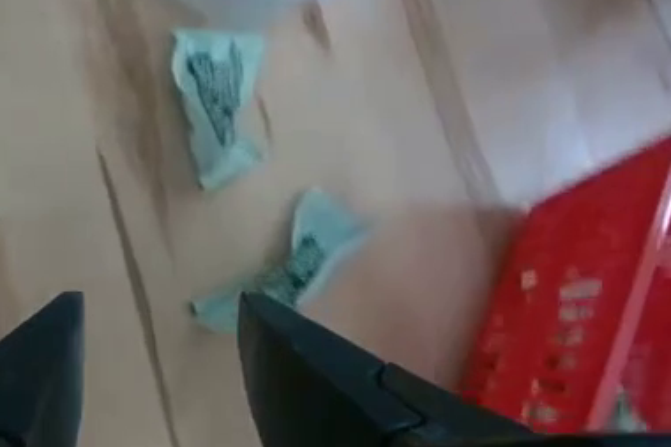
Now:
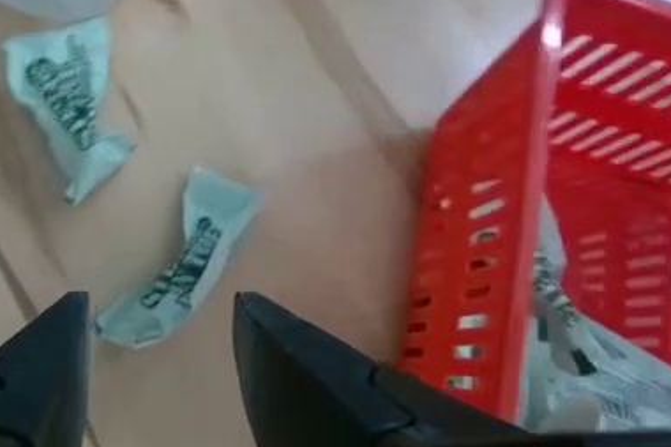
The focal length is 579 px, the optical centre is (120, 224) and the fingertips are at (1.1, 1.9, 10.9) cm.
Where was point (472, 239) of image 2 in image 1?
[550, 316]
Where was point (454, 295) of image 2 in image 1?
[524, 368]
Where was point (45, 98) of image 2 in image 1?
[199, 90]
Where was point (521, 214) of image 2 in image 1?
[617, 313]
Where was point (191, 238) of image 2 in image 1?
[296, 253]
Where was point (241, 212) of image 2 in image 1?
[345, 241]
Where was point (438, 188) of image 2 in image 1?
[522, 265]
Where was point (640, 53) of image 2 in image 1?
out of view
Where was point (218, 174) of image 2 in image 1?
[330, 201]
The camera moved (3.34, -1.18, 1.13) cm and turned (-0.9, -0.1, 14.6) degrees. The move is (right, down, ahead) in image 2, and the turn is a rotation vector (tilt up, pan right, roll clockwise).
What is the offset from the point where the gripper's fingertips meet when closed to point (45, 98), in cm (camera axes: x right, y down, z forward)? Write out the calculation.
In image 1: (199, 90)
Lens distortion: small
With the camera's turn undone = (199, 90) rotated by (0.9, 0.1, -14.6) degrees = (163, 65)
Shift in x = 163 − 45 = 118 px
Pixels from centre = 163 − 120 = 43 px
Depth = (focal length × move right − pixels from centre × move ahead) / shift = (579 × 3.34 − 43 × 1.13) / 118 = (1933.86 − 48.59) / 118 = 1885.27 / 118 = 16.0 cm
Right of the camera = (x − centre x) × depth / focal length = (45 − 120) × 16.0 / 579 = -2.1 cm
Down from the camera = (y − centre y) × depth / focal length = (98 − 224) × 16.0 / 579 = -3.5 cm
Offset = (right, down, depth) − fingertips = (-2.1, -3.5, 16.0) − (1.1, 1.9, 10.9) = (-3.2, -5.4, 5.1) cm
Between the fingers? no
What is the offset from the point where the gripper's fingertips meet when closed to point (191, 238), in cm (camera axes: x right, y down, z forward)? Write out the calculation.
In image 1: (296, 253)
Lens distortion: small
With the camera's turn undone = (296, 253) rotated by (0.9, 0.1, -14.6) degrees = (298, 199)
Shift in x = 298 − 191 = 107 px
Pixels from centre = 298 − 120 = 178 px
Depth = (focal length × move right − pixels from centre × move ahead) / shift = (579 × 3.34 − 178 × 1.13) / 107 = (1933.86 − 201.14) / 107 = 1732.72 / 107 = 16.2 cm
Right of the camera = (x − centre x) × depth / focal length = (191 − 120) × 16.2 / 579 = 2.0 cm
Down from the camera = (y − centre y) × depth / focal length = (238 − 224) × 16.2 / 579 = 0.4 cm
Offset = (right, down, depth) − fingertips = (2.0, 0.4, 16.2) − (1.1, 1.9, 10.9) = (0.9, -1.5, 5.3) cm
Between the fingers? no
